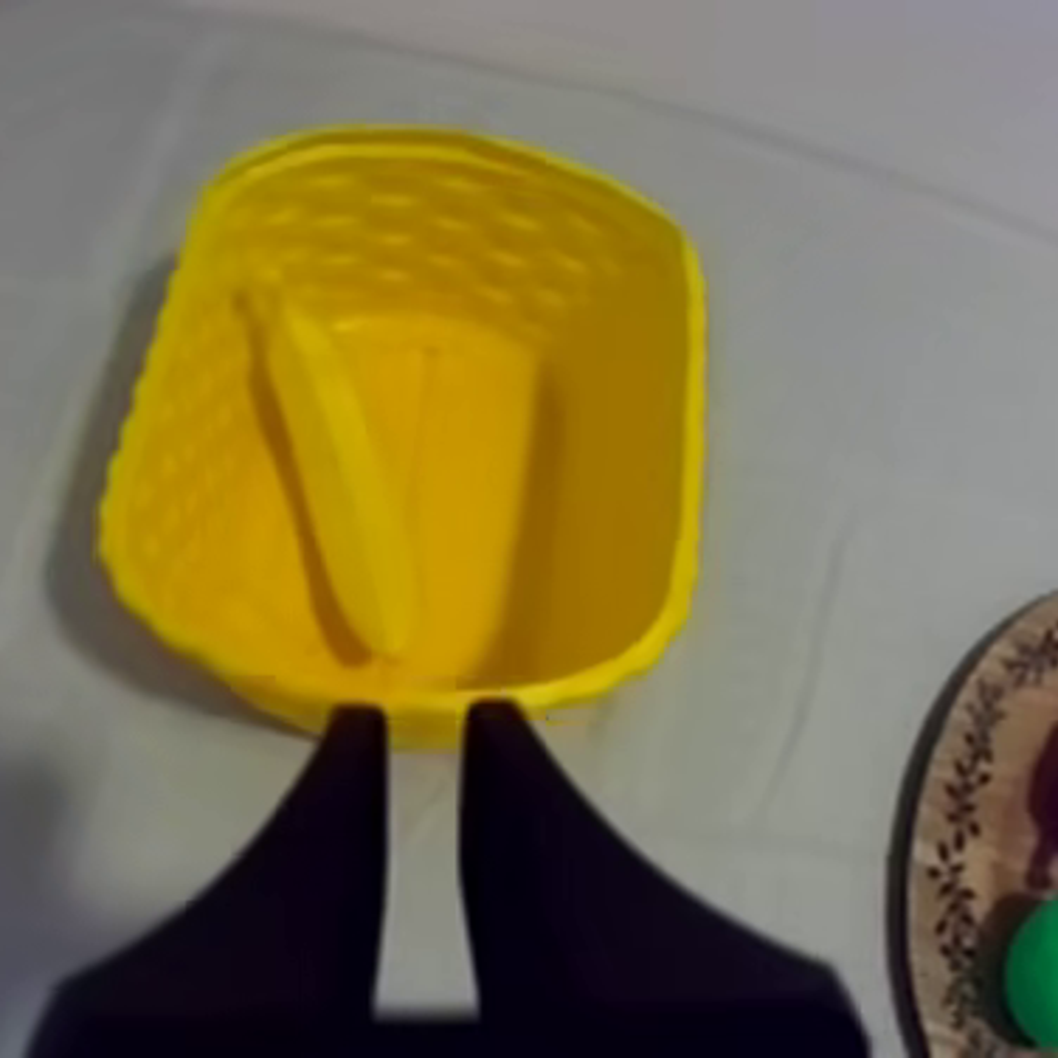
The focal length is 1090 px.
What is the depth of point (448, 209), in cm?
46.0
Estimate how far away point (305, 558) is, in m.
0.47
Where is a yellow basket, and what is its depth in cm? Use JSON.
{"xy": [648, 423], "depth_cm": 40.7}
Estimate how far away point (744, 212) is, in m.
0.59
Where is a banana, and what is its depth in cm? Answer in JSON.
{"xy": [347, 493], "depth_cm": 45.9}
